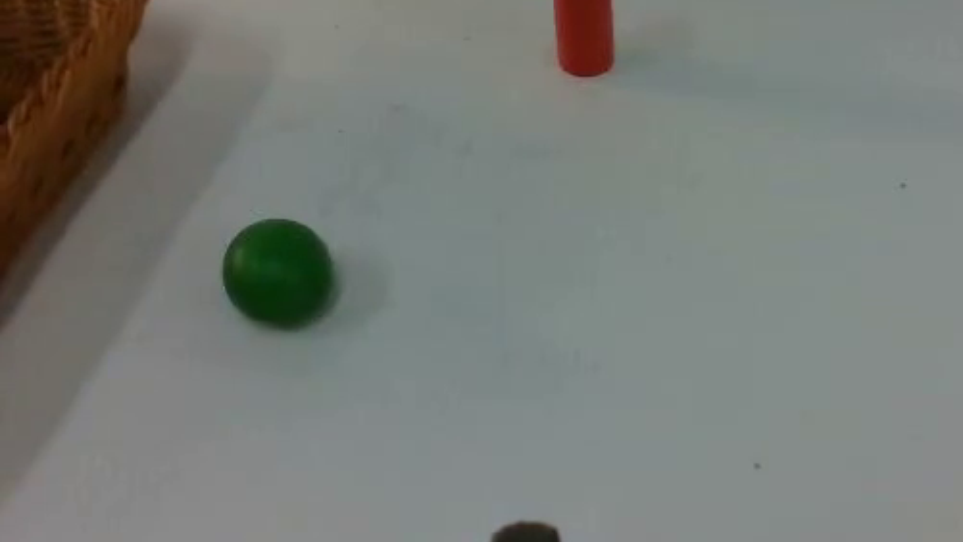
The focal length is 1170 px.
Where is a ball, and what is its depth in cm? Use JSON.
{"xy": [281, 271], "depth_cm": 47.5}
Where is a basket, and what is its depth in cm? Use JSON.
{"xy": [77, 8], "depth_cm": 58.3}
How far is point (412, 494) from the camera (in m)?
0.44
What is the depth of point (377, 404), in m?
0.47
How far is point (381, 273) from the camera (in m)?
0.52
